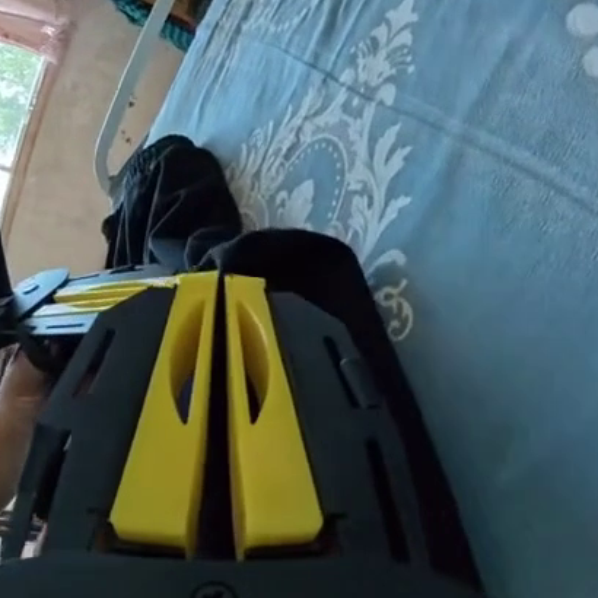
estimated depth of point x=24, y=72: 2.6 metres
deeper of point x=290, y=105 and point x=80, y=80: point x=80, y=80
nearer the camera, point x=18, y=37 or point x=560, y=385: point x=560, y=385
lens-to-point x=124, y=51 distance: 2.8 metres
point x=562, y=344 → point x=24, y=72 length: 4.0 metres
